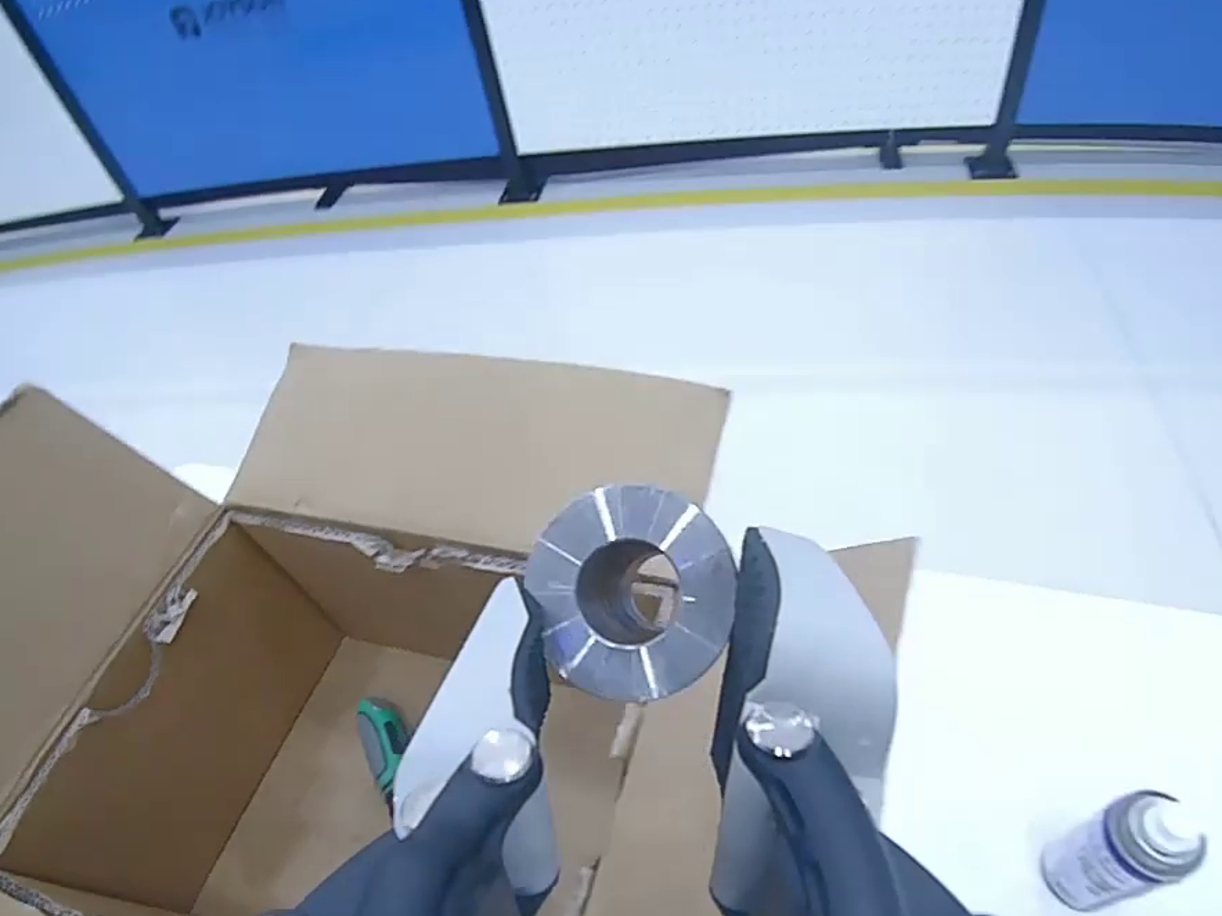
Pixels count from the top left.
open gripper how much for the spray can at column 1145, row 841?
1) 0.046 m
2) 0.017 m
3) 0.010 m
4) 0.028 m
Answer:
1) 0.046 m
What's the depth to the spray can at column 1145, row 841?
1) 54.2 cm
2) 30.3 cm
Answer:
2) 30.3 cm
